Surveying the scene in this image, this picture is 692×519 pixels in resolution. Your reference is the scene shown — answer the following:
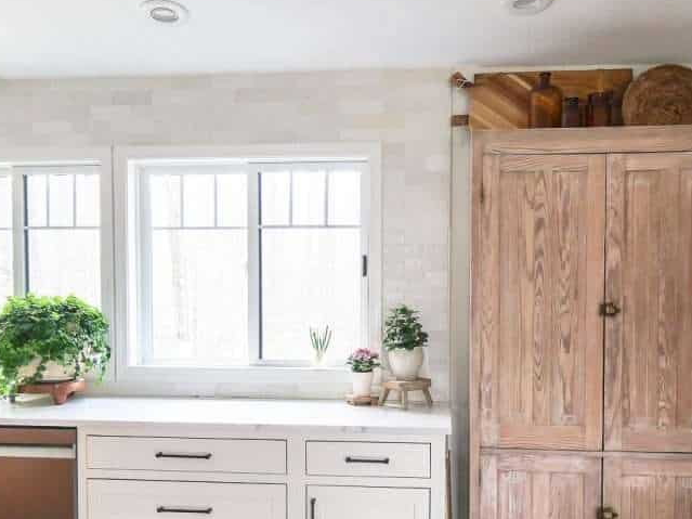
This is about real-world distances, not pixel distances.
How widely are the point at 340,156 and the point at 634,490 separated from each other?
191 cm

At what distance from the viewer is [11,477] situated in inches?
116

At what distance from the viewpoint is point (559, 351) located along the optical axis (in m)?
2.89

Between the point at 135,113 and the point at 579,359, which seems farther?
the point at 135,113

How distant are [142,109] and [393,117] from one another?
1.20 metres

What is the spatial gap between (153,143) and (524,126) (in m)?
1.73

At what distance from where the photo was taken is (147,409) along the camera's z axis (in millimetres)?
3186

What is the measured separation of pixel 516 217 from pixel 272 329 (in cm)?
134

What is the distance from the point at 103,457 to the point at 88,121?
5.36 ft

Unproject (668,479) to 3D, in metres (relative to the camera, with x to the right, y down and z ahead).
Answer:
(1.26, 0.86, 2.83)

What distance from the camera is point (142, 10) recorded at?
3107 millimetres

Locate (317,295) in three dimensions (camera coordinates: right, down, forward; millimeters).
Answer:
(-136, 176, 3602)

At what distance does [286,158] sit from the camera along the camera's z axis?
3538mm

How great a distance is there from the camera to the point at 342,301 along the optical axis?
11.7 feet

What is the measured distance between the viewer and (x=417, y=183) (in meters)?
3.42

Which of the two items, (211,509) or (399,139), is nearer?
(211,509)

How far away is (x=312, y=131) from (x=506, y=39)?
943mm

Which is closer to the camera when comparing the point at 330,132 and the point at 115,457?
the point at 115,457

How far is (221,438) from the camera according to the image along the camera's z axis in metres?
2.89

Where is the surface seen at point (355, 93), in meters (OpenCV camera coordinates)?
(0.05, -0.76, 3.48)

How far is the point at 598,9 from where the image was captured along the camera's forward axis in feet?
9.82
